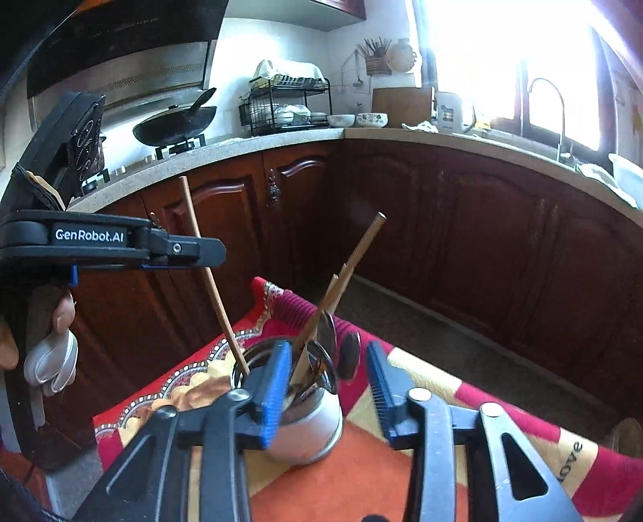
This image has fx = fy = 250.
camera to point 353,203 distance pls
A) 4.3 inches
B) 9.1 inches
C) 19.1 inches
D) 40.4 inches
D
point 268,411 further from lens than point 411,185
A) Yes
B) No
B
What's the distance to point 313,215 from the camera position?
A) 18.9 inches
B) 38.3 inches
B
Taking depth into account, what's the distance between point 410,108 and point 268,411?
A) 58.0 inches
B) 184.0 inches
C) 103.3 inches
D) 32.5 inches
A
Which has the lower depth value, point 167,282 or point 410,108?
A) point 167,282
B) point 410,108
A
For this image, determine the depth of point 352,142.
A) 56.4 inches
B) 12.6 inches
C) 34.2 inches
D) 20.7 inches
C
